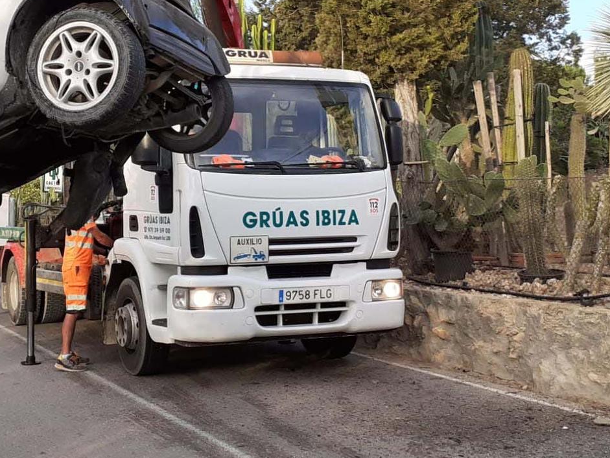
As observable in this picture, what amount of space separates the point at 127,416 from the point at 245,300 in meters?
1.30

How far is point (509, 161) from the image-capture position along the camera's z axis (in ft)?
43.7

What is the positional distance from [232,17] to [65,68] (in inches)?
223

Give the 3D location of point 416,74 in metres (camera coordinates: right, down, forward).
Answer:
(1.67, -2.33, 14.79)

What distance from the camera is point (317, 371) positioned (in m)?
9.00

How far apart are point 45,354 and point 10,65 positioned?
628cm

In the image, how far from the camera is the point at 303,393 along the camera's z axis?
8.08 metres

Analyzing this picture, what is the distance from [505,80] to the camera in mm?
18970

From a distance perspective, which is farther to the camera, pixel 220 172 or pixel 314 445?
pixel 220 172

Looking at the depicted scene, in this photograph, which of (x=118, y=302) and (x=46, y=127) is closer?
(x=46, y=127)

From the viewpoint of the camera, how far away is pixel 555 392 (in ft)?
25.9

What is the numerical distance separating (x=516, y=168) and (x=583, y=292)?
10.1 ft

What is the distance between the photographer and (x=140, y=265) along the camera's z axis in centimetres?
832

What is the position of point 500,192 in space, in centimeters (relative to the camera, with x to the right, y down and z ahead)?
(214, -41, 1101)

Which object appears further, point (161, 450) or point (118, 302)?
point (118, 302)

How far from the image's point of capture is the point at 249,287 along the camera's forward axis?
7831 millimetres

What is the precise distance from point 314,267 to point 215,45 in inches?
127

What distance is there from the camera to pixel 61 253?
1051 cm

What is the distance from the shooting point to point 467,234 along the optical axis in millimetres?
11915

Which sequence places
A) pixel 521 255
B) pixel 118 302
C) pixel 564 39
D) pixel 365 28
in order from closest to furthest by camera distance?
1. pixel 118 302
2. pixel 521 255
3. pixel 365 28
4. pixel 564 39

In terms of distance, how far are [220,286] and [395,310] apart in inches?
63.6

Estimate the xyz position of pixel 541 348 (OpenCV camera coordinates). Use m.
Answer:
(1.86, 0.93, 8.01)

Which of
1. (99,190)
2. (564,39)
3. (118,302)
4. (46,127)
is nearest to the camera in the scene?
(46,127)
